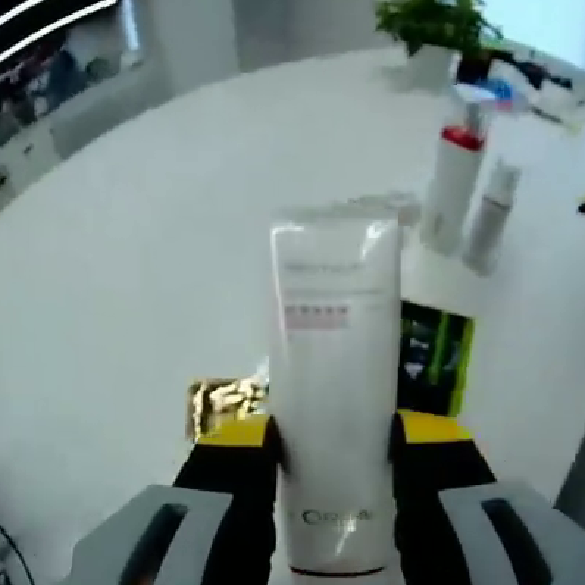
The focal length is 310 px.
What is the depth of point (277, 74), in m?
0.880
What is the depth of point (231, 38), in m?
2.107
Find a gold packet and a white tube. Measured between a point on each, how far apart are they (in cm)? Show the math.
Gold packet: at (219, 402), depth ≈ 22.2 cm
White tube: at (337, 262), depth ≈ 11.9 cm
Gap across the image ≈ 13.2 cm
Depth gap = 22.2 - 11.9 = 10.3 cm
Straight-line distance = √(gap across the image² + depth gap²) = √(13.2² + 10.3²) = 16.7 cm
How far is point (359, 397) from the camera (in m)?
0.103
